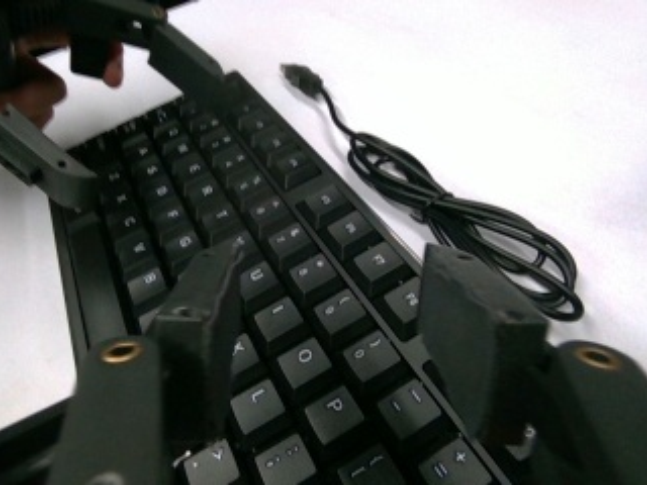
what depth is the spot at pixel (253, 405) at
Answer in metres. The spot at pixel (253, 405) sits about 0.133 m away.
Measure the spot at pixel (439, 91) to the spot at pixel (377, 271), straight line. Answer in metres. Around 0.149 m, point to point.
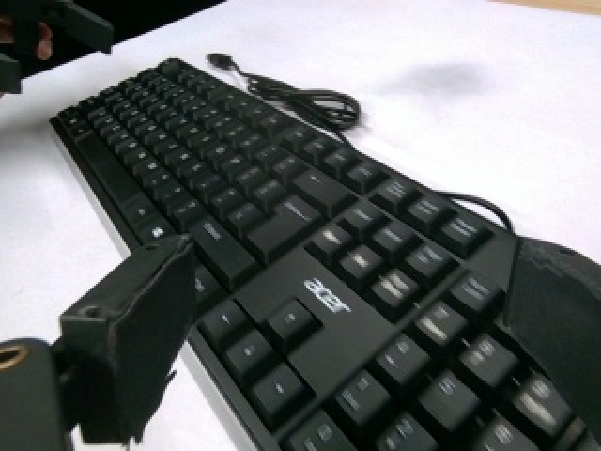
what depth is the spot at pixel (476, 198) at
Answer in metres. The spot at pixel (476, 198) sits about 0.196 m away.
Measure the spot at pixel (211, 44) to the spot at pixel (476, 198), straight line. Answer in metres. Around 0.374 m, point to point.
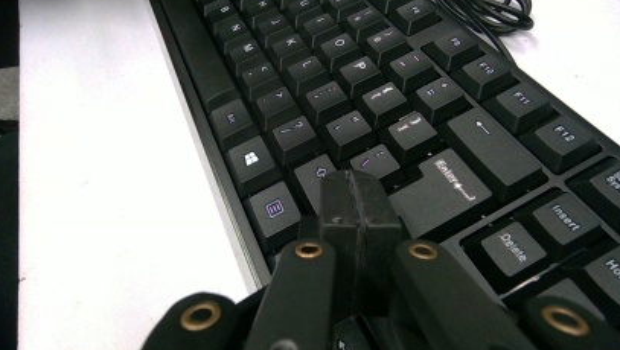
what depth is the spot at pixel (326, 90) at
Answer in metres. The spot at pixel (326, 90) sits about 0.138 m away.
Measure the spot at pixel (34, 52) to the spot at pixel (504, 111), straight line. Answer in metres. Around 0.279 m, point to point.
